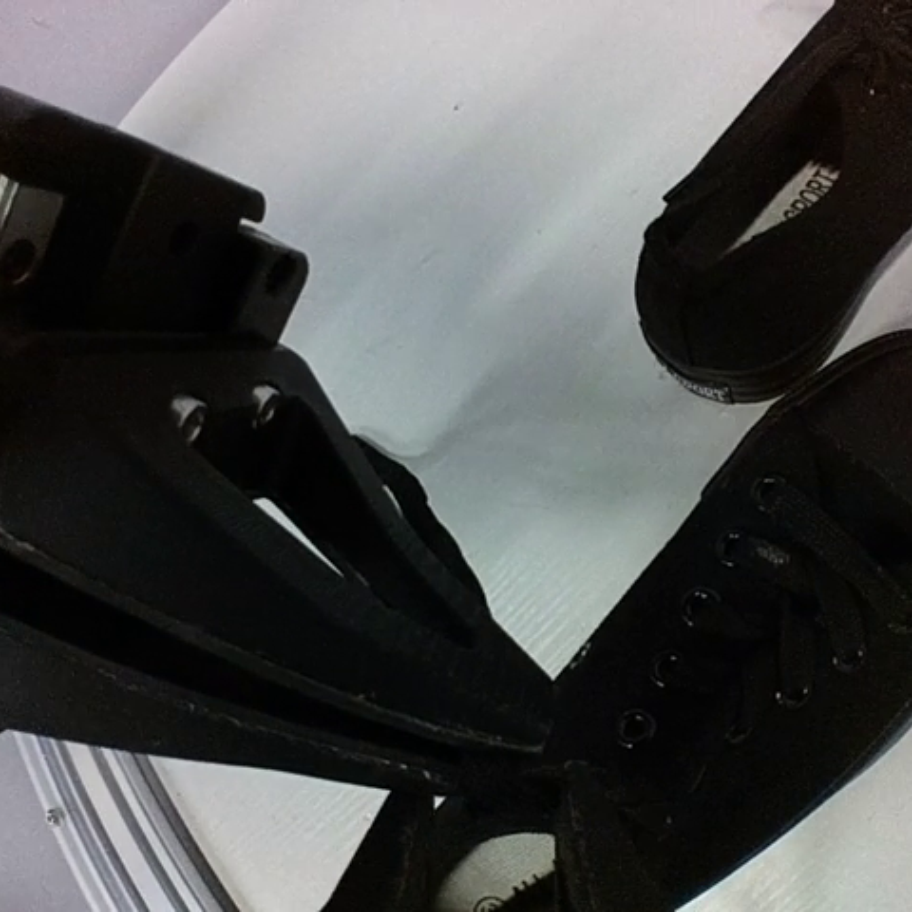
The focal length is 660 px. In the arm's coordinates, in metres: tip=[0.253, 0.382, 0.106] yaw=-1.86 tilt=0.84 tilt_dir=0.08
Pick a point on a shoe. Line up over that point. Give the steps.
Shoe: pixel (854, 551)
Spot straight below the gripper: (511, 784)
Error right in the picture ≈ 0.063 m
Error up in the picture ≈ 0.040 m
Picture right, in the arm's axes = (cos(yaw), sin(yaw)) = (cos(-1.86), sin(-1.86)) = (-0.285, -0.958)
Picture up, in the arm's axes = (-sin(yaw), cos(yaw)) = (0.958, -0.285)
Move = error right * picture right + error up * picture up = 0.063 * (-0.285, -0.958) + 0.040 * (0.958, -0.285) = (0.020, -0.072) m
Target = tip + move = (0.253, 0.382) + (0.020, -0.072) = (0.273, 0.310) m
Length of the move = sqrt(0.020^2 + (-0.072)^2) = 0.075 m
Lined up to begin with (within 0.02 m)? 0.075 >= 0.02, so no
